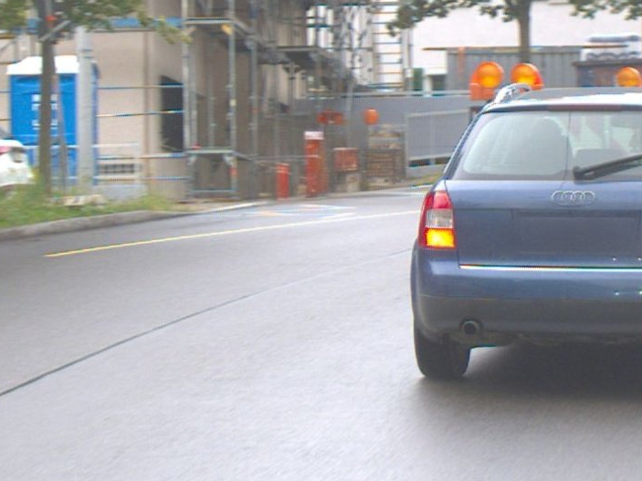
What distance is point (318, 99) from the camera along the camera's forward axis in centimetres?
5766

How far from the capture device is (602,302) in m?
13.9

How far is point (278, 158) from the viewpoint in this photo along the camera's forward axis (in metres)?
51.4

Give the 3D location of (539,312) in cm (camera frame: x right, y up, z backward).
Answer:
(97, -32, -1405)

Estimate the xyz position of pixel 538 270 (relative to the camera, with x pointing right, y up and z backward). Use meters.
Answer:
(0.97, -0.13, -14.06)

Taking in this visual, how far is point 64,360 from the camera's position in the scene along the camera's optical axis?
17.0 meters

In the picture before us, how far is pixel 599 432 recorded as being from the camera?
13.7 metres

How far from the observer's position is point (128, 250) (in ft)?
92.5

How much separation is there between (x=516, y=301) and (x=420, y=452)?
132cm

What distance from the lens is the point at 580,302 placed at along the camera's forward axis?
1399 centimetres

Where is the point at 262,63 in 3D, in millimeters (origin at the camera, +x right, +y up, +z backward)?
(-1091, 3283, -58370)

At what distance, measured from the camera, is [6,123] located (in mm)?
40797

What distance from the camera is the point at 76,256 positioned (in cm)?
2713

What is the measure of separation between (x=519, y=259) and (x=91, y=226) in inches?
707
